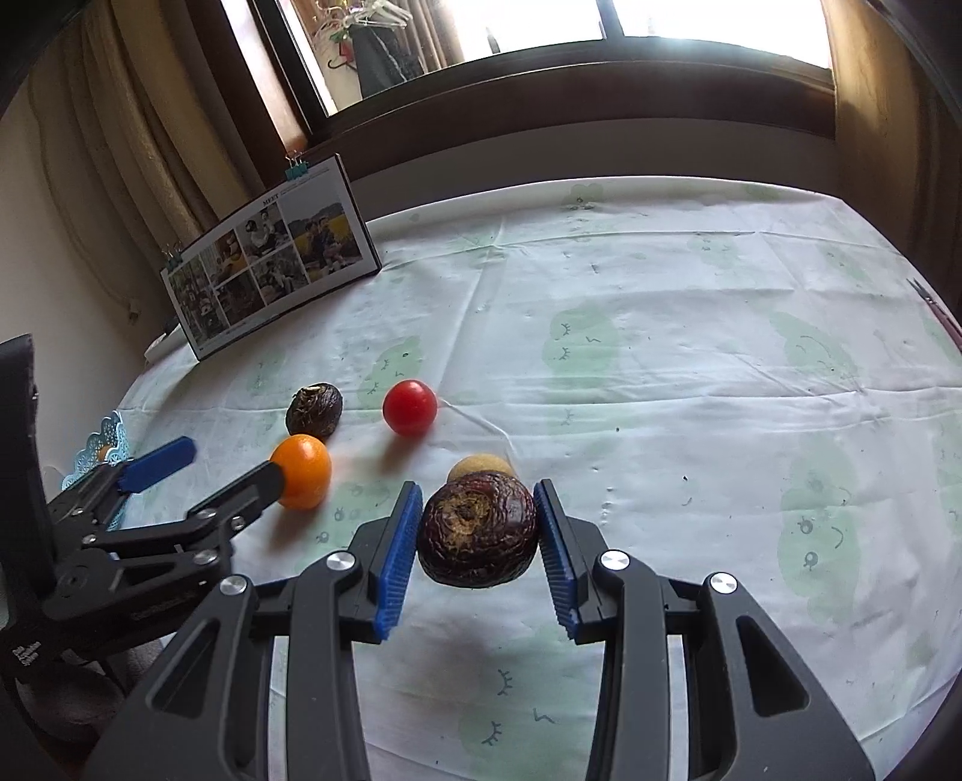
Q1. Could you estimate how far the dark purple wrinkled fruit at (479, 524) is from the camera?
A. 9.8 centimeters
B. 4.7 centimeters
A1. A

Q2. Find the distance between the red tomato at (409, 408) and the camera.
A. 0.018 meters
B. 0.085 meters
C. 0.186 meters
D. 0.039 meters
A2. C

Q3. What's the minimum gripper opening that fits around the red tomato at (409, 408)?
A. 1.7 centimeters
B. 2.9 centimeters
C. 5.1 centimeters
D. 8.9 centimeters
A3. B

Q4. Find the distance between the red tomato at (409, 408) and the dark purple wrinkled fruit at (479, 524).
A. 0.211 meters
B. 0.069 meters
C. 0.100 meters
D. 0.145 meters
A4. C

